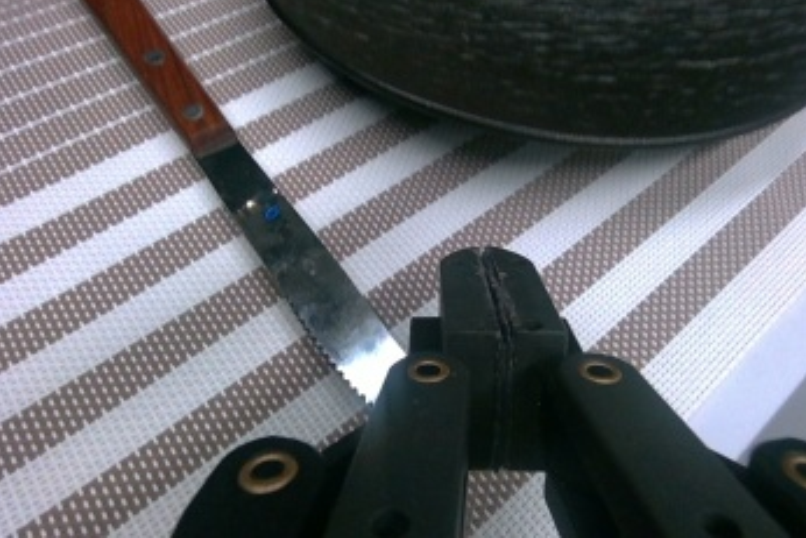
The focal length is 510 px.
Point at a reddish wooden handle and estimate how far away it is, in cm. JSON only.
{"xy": [112, 1], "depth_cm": 16.6}
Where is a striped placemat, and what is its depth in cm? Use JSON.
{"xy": [131, 357], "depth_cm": 11.5}
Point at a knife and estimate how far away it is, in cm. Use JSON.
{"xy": [341, 320], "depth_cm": 12.1}
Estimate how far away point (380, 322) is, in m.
0.121
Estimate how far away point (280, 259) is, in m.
0.127
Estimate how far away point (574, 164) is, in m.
0.152
